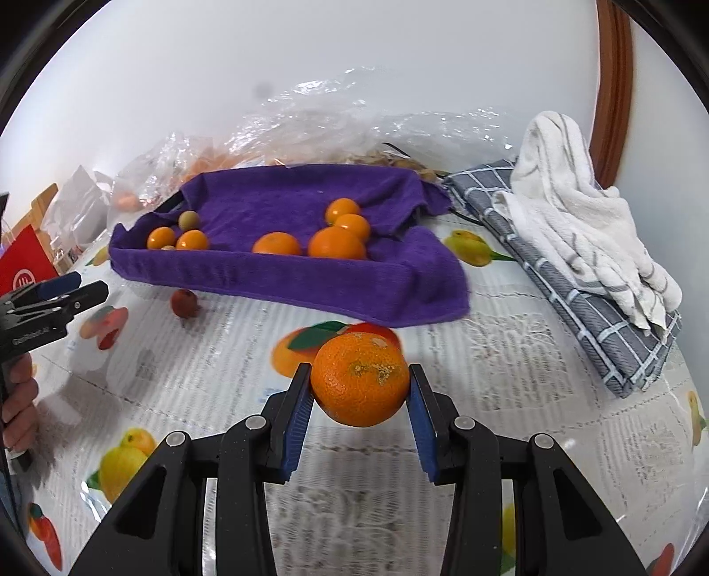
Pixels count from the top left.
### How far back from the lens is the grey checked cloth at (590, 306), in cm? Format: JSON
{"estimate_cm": 16.1}

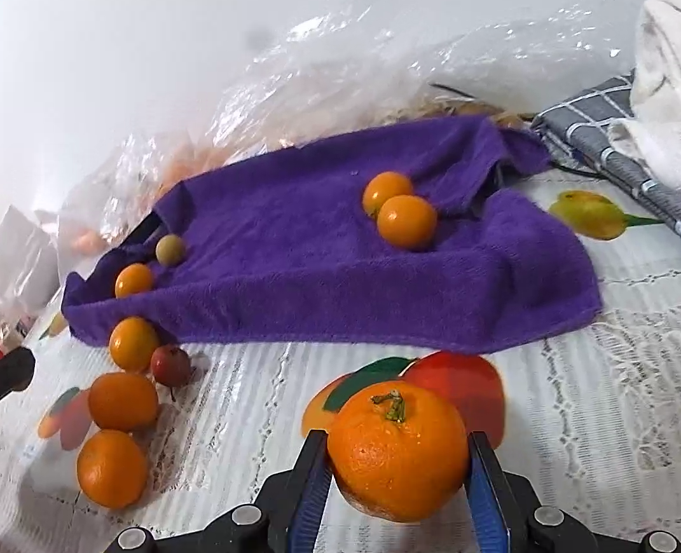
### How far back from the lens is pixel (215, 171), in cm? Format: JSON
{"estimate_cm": 39.6}

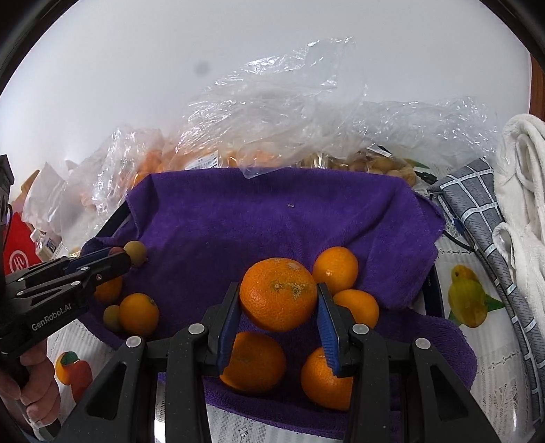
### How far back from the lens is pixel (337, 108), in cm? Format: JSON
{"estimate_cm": 21.0}

